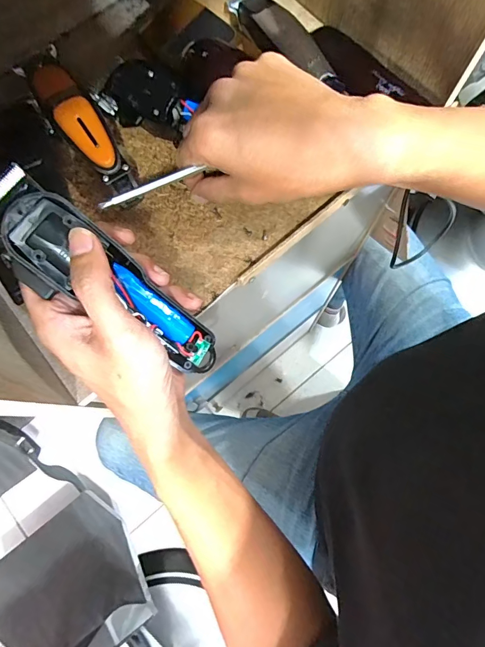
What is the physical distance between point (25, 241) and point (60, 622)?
100.8 cm

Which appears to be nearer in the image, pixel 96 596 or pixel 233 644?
pixel 233 644

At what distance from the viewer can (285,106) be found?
243 millimetres

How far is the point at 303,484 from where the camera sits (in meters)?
0.538

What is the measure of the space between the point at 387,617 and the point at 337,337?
3.304ft

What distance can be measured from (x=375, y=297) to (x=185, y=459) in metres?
0.444

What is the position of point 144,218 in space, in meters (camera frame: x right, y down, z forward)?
(-0.083, -0.088, 0.342)

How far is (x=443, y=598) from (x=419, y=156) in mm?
239

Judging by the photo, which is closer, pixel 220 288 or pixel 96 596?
pixel 220 288

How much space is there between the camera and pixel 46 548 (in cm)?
95.4

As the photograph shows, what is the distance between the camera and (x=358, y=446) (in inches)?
14.03

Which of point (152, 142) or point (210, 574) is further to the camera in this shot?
point (152, 142)

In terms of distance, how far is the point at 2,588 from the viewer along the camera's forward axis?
0.932 meters

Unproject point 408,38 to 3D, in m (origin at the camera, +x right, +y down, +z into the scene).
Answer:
(0.130, -0.222, 0.317)

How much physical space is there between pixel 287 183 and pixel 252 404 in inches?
37.44

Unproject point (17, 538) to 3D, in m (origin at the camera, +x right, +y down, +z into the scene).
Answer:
(-0.610, 0.583, 1.104)

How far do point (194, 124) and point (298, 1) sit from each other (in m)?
0.239

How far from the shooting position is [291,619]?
11.93 inches

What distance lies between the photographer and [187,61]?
324mm

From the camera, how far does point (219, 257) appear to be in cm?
33.4

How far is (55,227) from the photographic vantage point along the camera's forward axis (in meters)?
0.242

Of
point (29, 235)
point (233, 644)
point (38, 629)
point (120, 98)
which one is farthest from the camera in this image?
point (38, 629)

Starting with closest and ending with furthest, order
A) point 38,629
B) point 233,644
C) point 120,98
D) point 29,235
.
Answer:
point 29,235, point 233,644, point 120,98, point 38,629
